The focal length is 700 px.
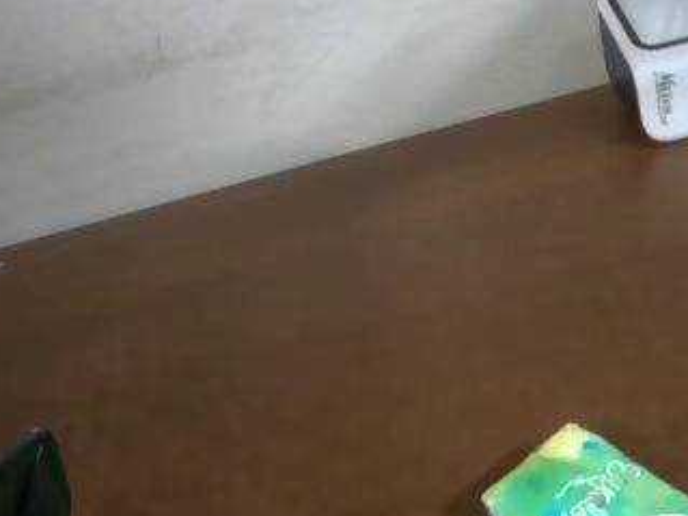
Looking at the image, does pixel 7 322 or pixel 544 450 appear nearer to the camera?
pixel 544 450

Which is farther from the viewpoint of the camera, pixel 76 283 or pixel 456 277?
pixel 76 283

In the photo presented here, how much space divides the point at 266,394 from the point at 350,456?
7.6cm

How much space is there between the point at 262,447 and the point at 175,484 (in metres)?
0.045

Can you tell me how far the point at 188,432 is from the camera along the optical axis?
1.287 feet

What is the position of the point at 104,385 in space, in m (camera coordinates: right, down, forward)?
(-0.146, 0.078, 0.452)

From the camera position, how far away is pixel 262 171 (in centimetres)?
66.0

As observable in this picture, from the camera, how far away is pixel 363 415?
36.0cm

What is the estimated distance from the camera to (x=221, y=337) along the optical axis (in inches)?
18.05

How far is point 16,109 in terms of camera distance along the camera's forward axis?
0.632 metres

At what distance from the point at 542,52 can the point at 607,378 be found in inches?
14.17

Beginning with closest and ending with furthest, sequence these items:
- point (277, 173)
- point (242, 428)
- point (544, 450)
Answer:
1. point (544, 450)
2. point (242, 428)
3. point (277, 173)

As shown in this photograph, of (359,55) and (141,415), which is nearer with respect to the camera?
(141,415)

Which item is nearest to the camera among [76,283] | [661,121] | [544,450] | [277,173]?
[544,450]

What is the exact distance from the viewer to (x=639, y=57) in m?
0.471

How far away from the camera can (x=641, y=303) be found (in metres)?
0.362

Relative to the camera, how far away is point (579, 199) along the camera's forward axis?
1.517 feet

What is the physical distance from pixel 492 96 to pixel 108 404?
400mm

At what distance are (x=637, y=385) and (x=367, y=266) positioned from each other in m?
0.204

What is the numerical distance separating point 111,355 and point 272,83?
0.269m

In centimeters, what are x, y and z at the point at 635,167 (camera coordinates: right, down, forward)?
(20.5, -6.4, 47.4)

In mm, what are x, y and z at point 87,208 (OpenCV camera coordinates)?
(-239, -48, 682)

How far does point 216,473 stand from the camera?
359 mm
